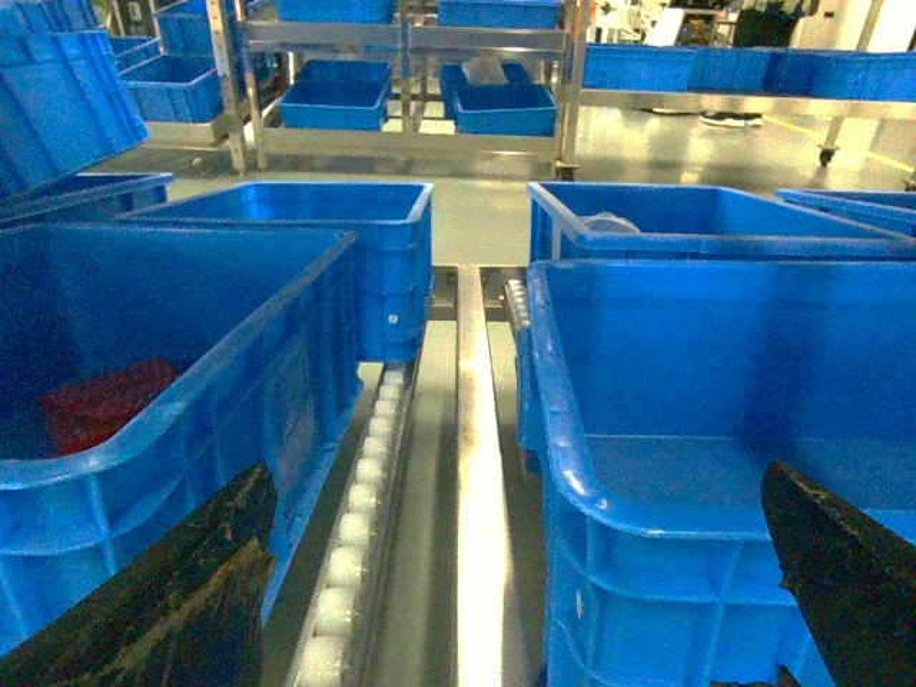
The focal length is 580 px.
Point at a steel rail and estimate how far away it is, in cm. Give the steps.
Location: (475, 474)
Opposite edges: (457, 475), (503, 475)
Apparent size = 503 - 457 = 46 px
True size ≈ 3.7 cm
Distance from the camera = focal length · true size / apparent size = 580 · 3.7 / 46 = 46.7 cm
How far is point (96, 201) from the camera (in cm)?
76.8
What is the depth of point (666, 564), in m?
0.17
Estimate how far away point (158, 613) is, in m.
0.07
